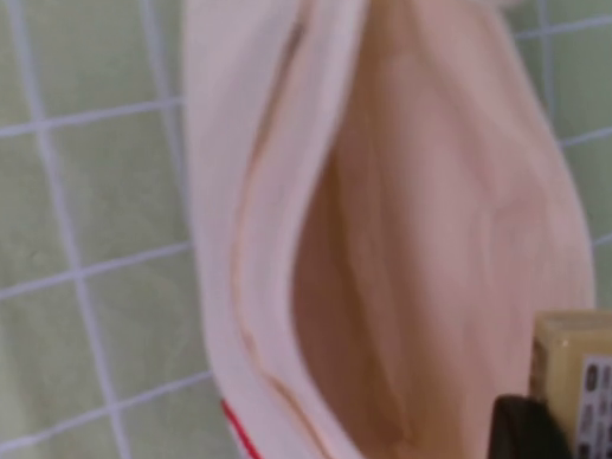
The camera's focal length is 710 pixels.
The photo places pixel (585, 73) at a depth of 12.2 inches.
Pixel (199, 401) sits 10.2 inches from the camera.
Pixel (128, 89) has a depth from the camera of 9.1 inches.
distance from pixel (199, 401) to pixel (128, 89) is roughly 4.4 inches
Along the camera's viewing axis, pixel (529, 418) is 4.1 inches out.
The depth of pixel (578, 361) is 4.2 inches.
